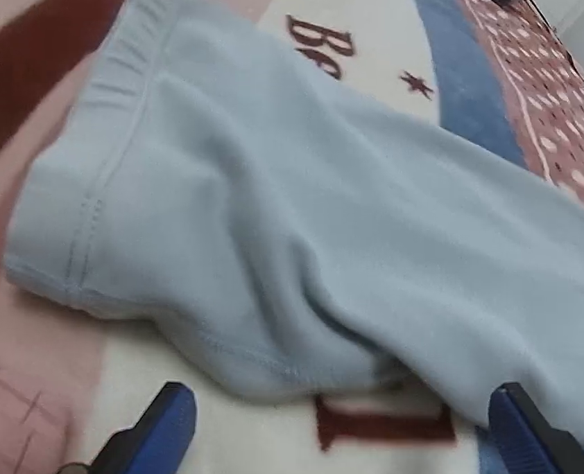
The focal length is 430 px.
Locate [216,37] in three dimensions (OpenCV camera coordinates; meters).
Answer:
(-0.039, -0.098, 0.191)

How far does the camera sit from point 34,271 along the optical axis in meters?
0.106

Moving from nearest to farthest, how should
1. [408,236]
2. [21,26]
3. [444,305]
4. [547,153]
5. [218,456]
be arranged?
[218,456] → [444,305] → [408,236] → [21,26] → [547,153]

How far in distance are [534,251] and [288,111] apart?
0.138 meters

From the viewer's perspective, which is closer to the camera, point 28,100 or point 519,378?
point 519,378

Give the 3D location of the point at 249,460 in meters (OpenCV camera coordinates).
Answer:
(-0.015, 0.068, 0.118)

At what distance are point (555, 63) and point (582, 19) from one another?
7.614ft

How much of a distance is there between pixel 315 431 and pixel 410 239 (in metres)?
0.079

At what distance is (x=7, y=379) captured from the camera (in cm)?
10.3

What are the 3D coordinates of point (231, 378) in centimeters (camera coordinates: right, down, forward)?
(-1.9, 4.2, 12.3)

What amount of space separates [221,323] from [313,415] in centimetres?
4.7

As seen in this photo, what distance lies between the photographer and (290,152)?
0.548 feet

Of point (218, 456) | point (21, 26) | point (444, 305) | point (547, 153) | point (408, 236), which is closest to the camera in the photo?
point (218, 456)

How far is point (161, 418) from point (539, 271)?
0.559 feet

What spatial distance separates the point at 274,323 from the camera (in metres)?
0.120

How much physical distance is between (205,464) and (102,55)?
0.150m

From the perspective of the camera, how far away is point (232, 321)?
11.9 cm

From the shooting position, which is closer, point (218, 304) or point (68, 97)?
point (218, 304)

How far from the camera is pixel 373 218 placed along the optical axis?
0.159 meters

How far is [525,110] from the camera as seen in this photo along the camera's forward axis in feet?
1.138

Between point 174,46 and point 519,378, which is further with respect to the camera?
point 174,46

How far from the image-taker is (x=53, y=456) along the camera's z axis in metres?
0.097

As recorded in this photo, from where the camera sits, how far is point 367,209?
0.527 feet
